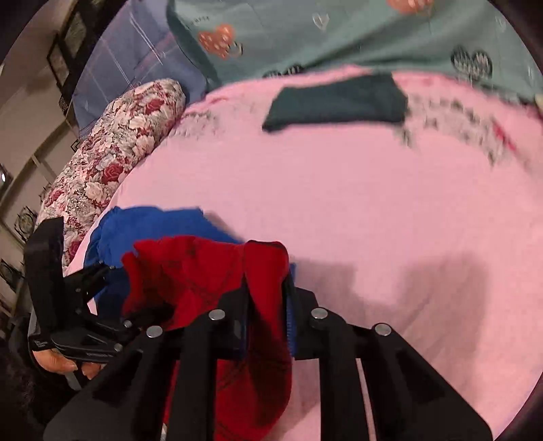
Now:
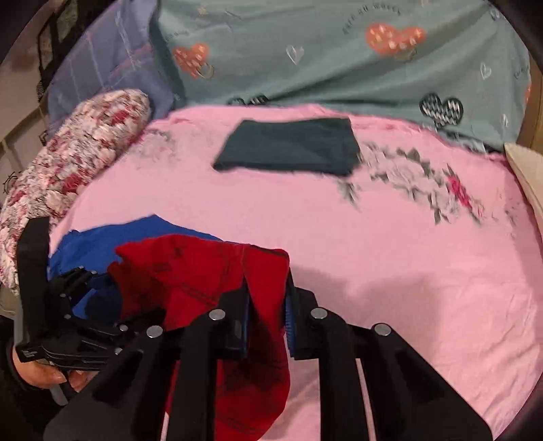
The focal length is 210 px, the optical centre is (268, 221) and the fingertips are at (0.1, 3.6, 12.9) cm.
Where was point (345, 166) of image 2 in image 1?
[397, 114]
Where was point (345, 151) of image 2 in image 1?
[395, 100]
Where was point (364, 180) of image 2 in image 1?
[418, 127]
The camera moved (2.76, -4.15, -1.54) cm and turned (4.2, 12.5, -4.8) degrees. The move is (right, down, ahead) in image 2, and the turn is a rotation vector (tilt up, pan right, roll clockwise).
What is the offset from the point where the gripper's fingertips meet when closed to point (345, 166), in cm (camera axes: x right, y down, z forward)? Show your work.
Match in image 1: (397, 114)
Lens distortion: too large to triangulate
Depth ≈ 30.2 cm
Right of the camera ≈ 12.0 cm
Down from the camera ≈ -8.5 cm
From the fingertips = (right, down, depth) - fingertips = (12.0, -8.5, 30.2) - (0.1, 3.6, 12.9) = (11.9, -12.1, 17.3) cm
Between the fingers? no
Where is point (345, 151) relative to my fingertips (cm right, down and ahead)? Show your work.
Match in image 1: (395, 100)
Lens distortion: too large to triangulate
Depth ≈ 30.5 cm
Right of the camera ≈ 12.3 cm
Down from the camera ≈ -11.2 cm
From the fingertips = (right, down, depth) - fingertips = (12.3, -11.2, 30.5) - (0.1, 3.6, 12.9) = (12.2, -14.8, 17.6) cm
Between the fingers? no
